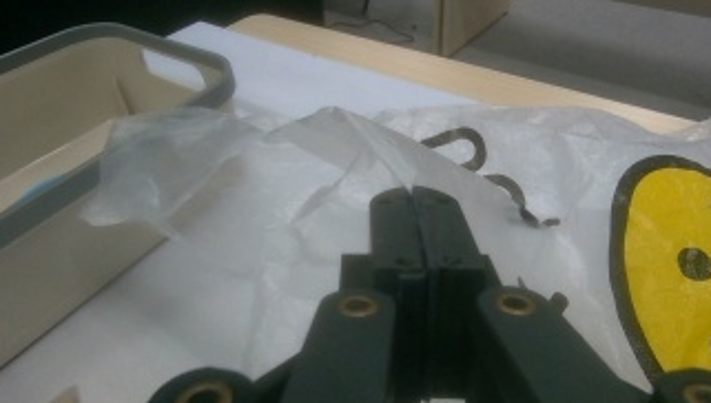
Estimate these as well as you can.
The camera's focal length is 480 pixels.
The spot at <173, 23> has a depth from the camera of 115.2 cm.
Of the spot at <289, 34> and the spot at <251, 3>, the one sitting further away is the spot at <251, 3>.
The camera is separated from the spot at <395, 218> by 9.7 cm.
Of the two, the spot at <424, 275> and the spot at <260, 277>, the one nearest the camera is the spot at <424, 275>.
Between the spot at <260, 277> and the spot at <251, 3>, the distance is 119.0 cm.
The spot at <450, 74> appears at a camera distance of 52.1 cm.
